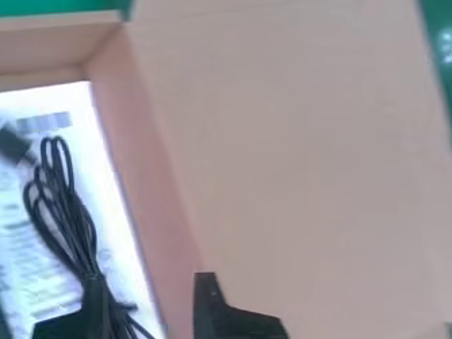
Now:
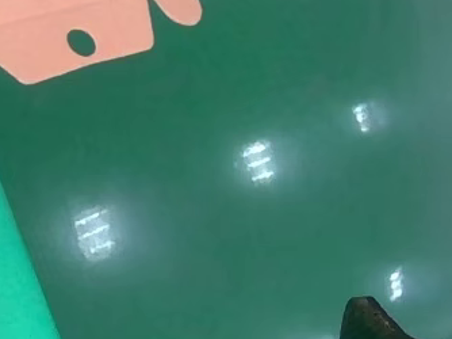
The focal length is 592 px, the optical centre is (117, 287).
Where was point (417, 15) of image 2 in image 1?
out of view
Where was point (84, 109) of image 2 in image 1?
out of view
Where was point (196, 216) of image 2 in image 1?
out of view
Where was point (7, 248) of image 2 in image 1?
out of view
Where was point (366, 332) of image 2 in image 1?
on the gripper
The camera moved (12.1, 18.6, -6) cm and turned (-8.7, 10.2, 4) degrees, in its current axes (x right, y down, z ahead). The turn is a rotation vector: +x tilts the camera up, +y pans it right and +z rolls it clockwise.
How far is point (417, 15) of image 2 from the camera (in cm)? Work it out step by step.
Same point in image 1: out of view, so can't triangulate
Depth: about 87.5 cm
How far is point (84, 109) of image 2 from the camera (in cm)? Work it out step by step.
Same point in image 1: out of view, so can't triangulate
Depth: about 51.5 cm
